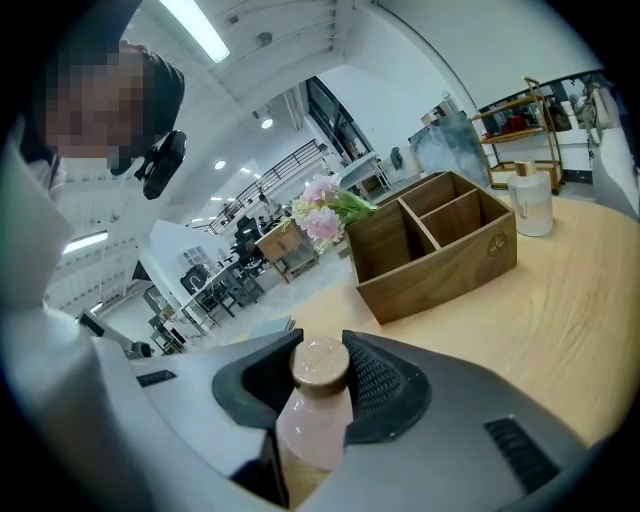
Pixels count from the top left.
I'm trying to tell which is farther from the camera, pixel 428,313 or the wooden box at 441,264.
pixel 428,313
